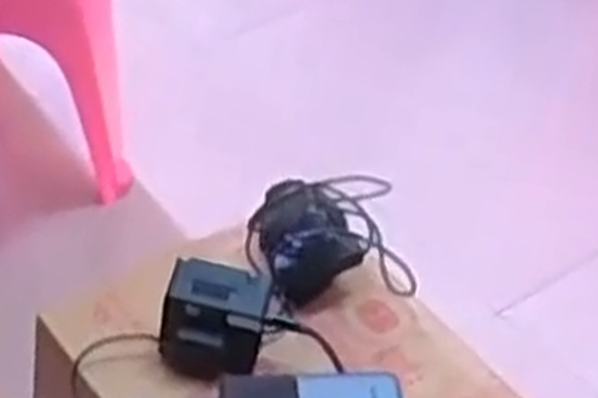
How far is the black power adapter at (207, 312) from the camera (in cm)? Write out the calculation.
Edge pixels: (225, 264), (201, 381)
Physical size ≈ 9.0 cm
Apparent size = √((225 - 201)² + (381 - 264)²) = 119 px
Focal length ≈ 1120 px
Distance from the camera = focal length × physical size / apparent size = 1120 × 9.0 / 119 = 84.7 cm
